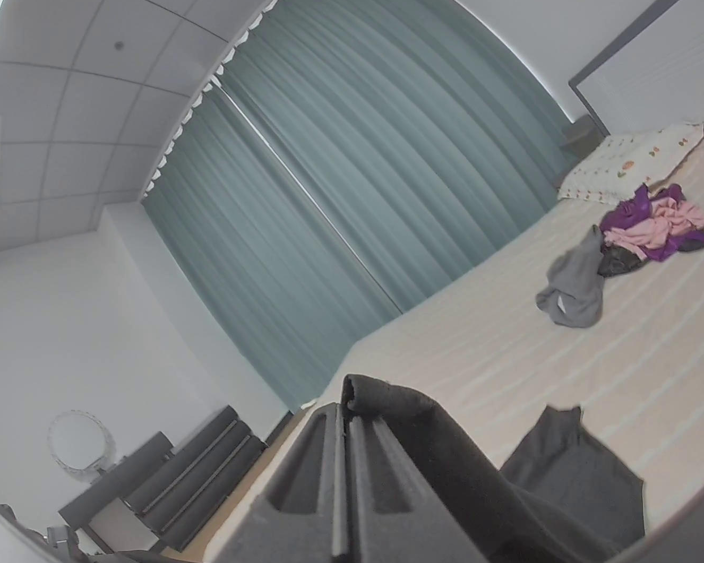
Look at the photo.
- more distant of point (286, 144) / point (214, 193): Point (214, 193)
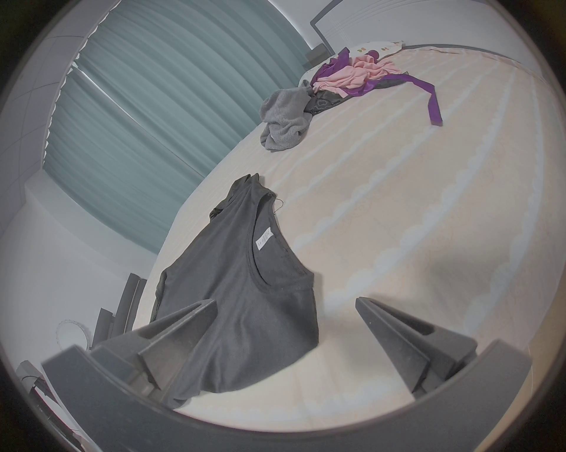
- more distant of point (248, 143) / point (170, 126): Point (170, 126)
